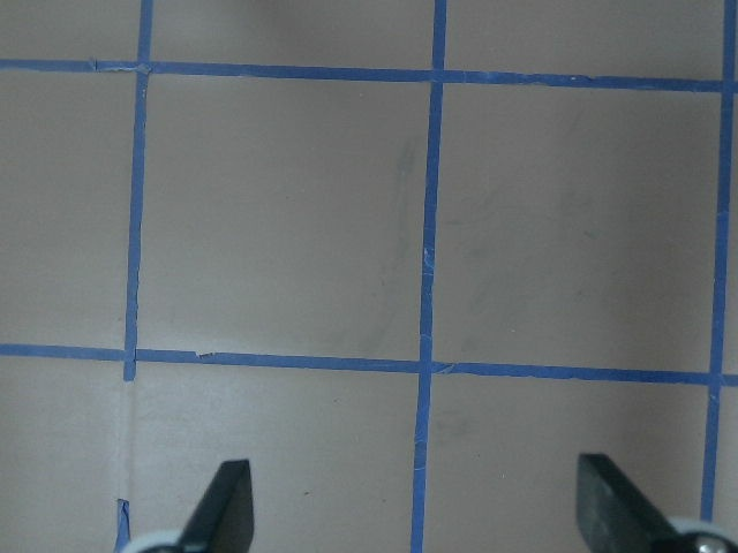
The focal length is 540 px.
Input: How far is pixel (x=70, y=436) from pixel (x=268, y=125)? Measure in m. Use a full sentence.
Output: From pixel (x=70, y=436) to pixel (x=268, y=125) it is 0.311 m.
Input: How much distance lies between pixel (x=302, y=385) and pixel (x=221, y=315), point to point? Measure in m. Use a full sentence.
Output: A string stretched from pixel (x=302, y=385) to pixel (x=221, y=315) would measure 0.089 m.
Input: Pixel (x=221, y=315) — depth? Measure in m. Use a full sentence.
Output: The camera sees pixel (x=221, y=315) at a depth of 0.447 m.
Input: How far does pixel (x=70, y=436) lie from the point of view of this shot? Measure in m. Use a full sentence.
Output: Pixel (x=70, y=436) appears at a camera distance of 0.452 m.
Input: Tell me how far into the scene pixel (x=430, y=414) sits, measured from the camera. Measure in m. Use a full sentence.
Output: From where the picture was taken, pixel (x=430, y=414) is about 0.446 m away.
Input: From this vantage point, how far off is pixel (x=661, y=525)? Measure in m. Use a full sentence.
Output: Measured from the camera, pixel (x=661, y=525) is 0.110 m away.
Input: Camera-to-pixel (x=302, y=385) range? Measure in m. Use a full sentence.
Output: The distance from the camera to pixel (x=302, y=385) is 0.447 m.
Input: From the camera's point of view, is pixel (x=299, y=286) more than 0.2 m away?
Output: yes
